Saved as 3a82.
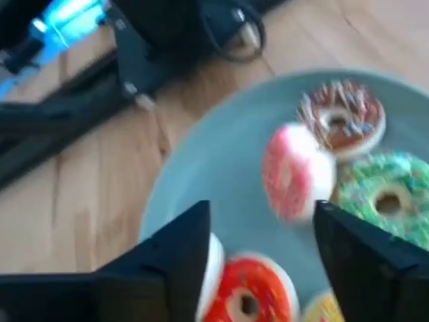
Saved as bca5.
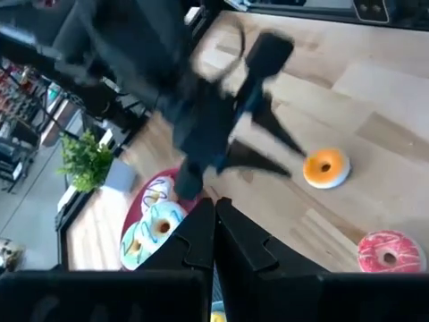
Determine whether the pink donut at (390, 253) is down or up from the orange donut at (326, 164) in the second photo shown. down
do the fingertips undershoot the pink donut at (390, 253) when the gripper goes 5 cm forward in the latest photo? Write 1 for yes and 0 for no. 1
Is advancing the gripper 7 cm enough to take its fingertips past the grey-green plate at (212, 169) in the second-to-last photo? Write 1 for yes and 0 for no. 0
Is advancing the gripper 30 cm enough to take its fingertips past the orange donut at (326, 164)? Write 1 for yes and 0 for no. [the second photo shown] 1
